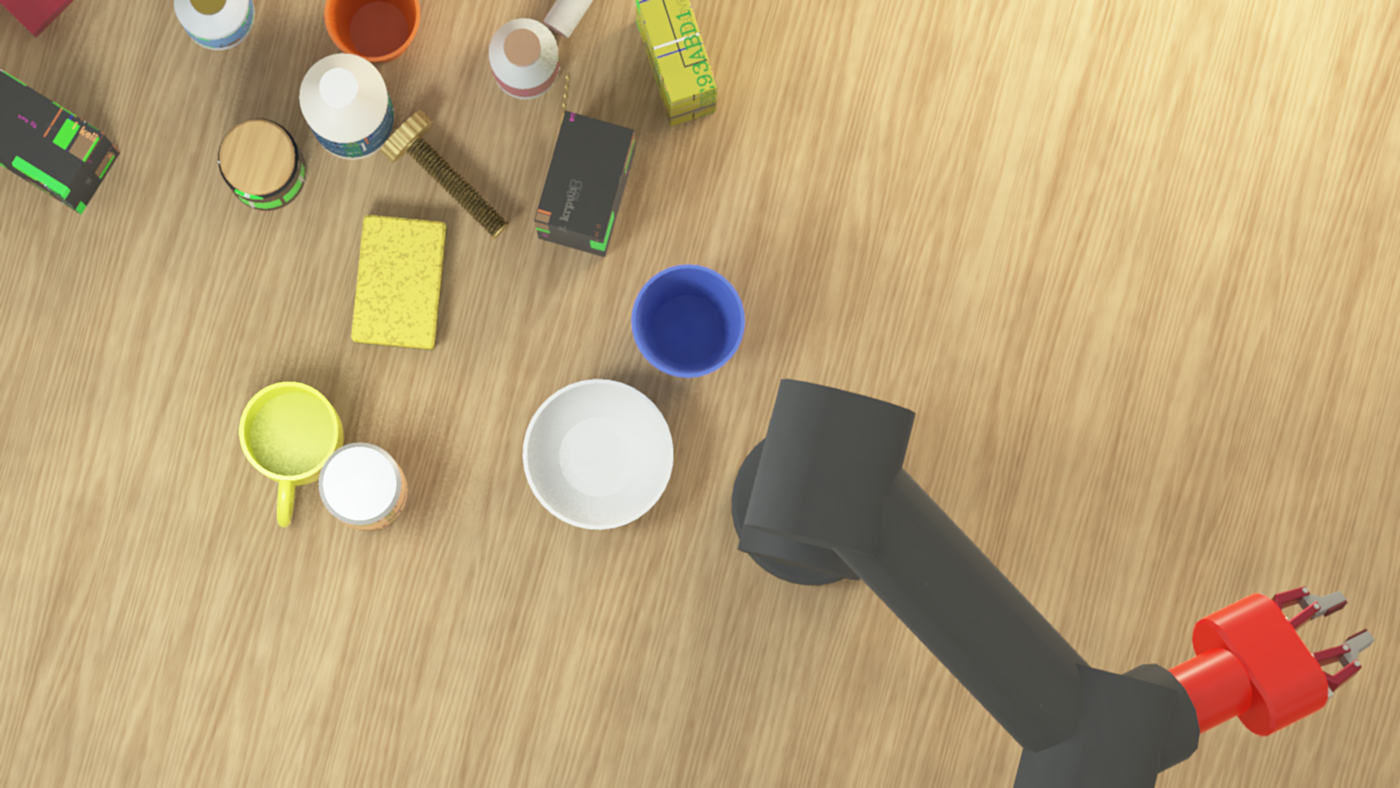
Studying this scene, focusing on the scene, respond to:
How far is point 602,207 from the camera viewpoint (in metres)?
4.850

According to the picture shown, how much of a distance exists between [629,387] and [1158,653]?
48.6 centimetres

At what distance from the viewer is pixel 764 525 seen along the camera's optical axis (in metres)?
4.392

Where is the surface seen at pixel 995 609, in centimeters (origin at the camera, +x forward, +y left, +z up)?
(443.5, -21.5, -15.7)

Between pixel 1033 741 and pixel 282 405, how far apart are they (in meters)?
0.828

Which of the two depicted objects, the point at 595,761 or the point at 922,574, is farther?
the point at 595,761

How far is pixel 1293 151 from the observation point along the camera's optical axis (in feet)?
16.480

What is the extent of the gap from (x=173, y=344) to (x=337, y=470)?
0.217 metres

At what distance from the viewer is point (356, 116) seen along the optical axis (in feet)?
15.880

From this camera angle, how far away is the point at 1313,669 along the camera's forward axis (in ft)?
14.990

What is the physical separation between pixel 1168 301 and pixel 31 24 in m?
0.960

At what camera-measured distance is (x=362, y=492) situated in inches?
192.09

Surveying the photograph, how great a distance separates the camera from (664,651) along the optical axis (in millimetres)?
4994

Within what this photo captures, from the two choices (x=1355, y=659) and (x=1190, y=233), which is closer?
(x=1355, y=659)

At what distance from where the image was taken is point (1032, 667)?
4.444 metres

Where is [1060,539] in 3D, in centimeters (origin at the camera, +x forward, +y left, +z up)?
(500.2, -29.5, -11.9)
